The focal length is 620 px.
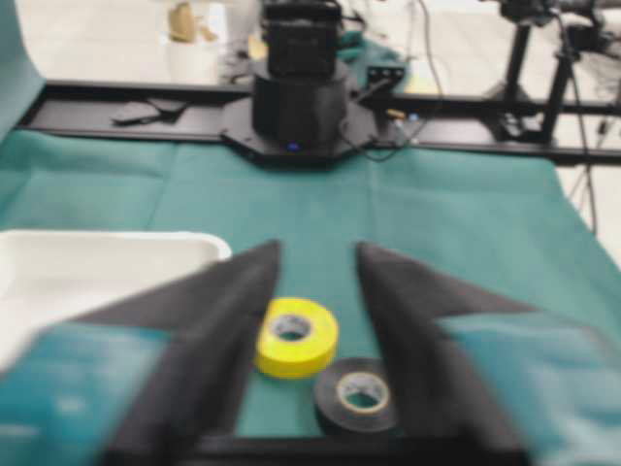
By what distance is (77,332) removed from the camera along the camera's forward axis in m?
0.097

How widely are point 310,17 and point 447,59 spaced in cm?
273.7

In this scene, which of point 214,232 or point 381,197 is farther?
point 381,197

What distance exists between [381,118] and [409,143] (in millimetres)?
86

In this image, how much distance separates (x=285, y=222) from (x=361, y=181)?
0.137 m

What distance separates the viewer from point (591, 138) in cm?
89.8

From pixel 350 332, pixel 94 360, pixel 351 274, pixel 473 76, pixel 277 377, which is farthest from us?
pixel 473 76

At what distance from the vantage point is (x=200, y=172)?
0.765 meters

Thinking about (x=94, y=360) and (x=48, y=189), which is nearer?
(x=94, y=360)

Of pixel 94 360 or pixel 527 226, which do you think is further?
pixel 527 226

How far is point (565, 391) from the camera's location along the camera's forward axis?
0.290ft

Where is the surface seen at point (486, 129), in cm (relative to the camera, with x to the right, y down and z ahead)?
(27.1, -14.4, 89.7)

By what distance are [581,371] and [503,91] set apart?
0.933 m

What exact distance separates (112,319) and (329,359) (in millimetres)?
408

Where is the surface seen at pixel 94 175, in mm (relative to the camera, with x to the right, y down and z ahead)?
(-251, -65, 753)

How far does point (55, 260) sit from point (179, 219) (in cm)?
14.4

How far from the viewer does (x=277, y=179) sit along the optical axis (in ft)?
2.479

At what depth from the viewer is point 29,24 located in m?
3.711

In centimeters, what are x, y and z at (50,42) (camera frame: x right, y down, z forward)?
(-140.2, -104.7, 345.5)

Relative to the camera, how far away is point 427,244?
2.136 ft

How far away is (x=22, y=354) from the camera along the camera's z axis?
3.63 inches

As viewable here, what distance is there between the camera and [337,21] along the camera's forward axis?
777mm

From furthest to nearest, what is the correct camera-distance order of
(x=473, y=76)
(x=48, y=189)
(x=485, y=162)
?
(x=473, y=76)
(x=485, y=162)
(x=48, y=189)
